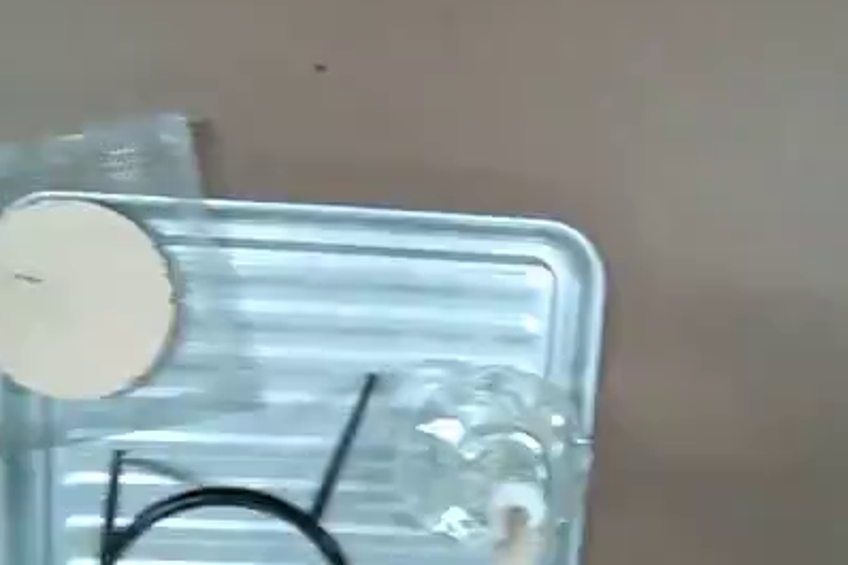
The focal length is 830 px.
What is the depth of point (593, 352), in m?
0.363
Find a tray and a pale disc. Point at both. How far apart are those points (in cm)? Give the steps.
Tray: at (350, 293), depth ≈ 36.1 cm
Pale disc: at (71, 305), depth ≈ 34.3 cm
Offset across the image ≈ 11.5 cm
Depth offset = 36.1 - 34.3 = 1.8 cm
Straight-line distance = sqrt(offset across the image^2 + depth offset^2) = sqrt(11.5^2 + 1.8^2) = 11.6 cm
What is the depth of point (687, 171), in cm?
36.5
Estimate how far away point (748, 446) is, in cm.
38.8
